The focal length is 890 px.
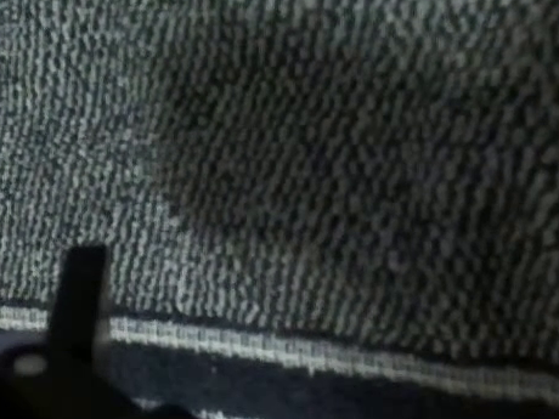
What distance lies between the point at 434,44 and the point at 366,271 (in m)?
0.047

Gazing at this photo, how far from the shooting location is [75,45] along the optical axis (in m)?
0.208

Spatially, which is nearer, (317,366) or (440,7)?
(440,7)

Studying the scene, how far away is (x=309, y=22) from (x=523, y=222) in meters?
0.055

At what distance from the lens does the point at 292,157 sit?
0.186 metres

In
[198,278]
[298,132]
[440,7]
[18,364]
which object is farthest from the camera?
[198,278]

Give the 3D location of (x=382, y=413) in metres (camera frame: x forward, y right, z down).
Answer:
(0.185, 0.020, 0.041)

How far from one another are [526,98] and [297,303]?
0.064m

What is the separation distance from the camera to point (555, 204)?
6.31 inches

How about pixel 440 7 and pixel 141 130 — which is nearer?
pixel 440 7

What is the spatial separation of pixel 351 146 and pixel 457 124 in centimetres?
2.2

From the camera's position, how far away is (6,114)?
0.225m

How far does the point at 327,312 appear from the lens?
188 mm

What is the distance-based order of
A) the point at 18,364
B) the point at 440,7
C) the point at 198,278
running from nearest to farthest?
the point at 18,364
the point at 440,7
the point at 198,278

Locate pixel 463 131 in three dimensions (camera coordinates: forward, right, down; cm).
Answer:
(16.6, 3.3, -1.4)

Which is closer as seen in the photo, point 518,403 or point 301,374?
point 518,403

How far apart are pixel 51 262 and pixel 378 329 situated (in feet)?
0.299

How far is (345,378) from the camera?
188 mm

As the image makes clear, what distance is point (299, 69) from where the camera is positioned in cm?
18.0

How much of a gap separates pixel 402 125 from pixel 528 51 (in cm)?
2.7

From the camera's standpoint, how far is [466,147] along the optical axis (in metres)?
0.167

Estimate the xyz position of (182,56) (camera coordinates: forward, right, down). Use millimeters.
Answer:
(194, -21, -34)

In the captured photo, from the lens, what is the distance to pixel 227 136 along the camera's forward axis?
0.193 metres
